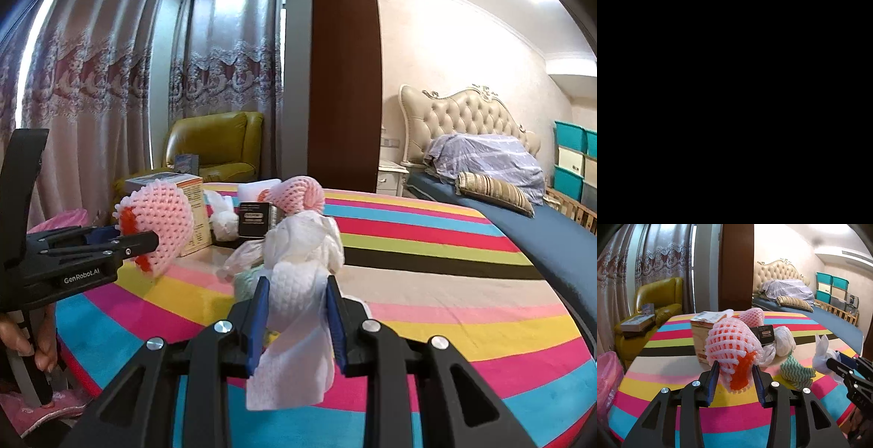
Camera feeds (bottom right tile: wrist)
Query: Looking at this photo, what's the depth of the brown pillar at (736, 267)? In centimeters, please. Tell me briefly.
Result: 66.9 cm, roughly.
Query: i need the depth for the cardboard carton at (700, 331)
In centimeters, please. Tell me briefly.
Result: About 17.3 cm.
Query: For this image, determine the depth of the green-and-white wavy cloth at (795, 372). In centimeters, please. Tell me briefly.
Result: Roughly 15.9 cm.
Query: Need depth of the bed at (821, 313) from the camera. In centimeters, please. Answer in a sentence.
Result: The camera is 129.4 cm from the bed at (821, 313).
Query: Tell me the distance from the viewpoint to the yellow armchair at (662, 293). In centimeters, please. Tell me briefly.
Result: Depth: 112.2 cm.
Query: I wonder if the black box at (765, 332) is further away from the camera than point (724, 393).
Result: yes
